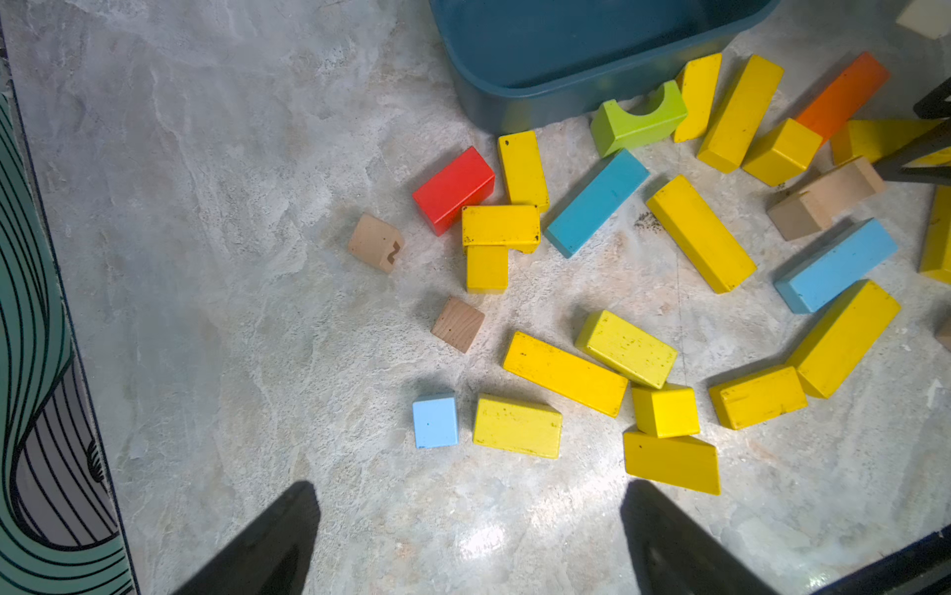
> If a robot asked for the leftmost of the plain wooden cube at (374,246) and the yellow bar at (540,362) picked the plain wooden cube at (374,246), did it make a mistake?
no
> Would an arrow drawn from the gripper pointing away from the yellow bar aim to the right or left?
left
> If pixel rows were numbered from the bottom of the photo upward, which of the plain wooden cube at (374,246) or the yellow bar would sit on a lower-numbered row?
the yellow bar
> During a left-to-right gripper sweep in the camera's view, is the plain wooden cube at (374,246) reached after or before the gripper's present spot?
before
